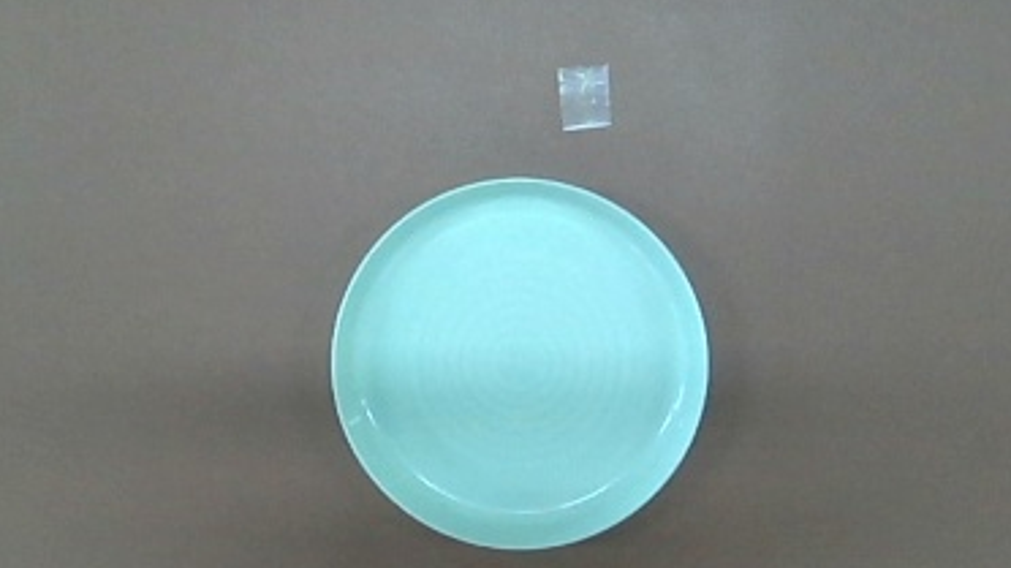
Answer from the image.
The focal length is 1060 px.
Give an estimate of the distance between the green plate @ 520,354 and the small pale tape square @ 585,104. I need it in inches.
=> I get 5.0 inches.
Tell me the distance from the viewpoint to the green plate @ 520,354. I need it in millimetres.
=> 530 millimetres or so.
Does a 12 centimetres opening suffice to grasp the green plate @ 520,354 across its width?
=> nope
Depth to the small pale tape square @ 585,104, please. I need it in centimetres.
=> That's 51.1 centimetres.
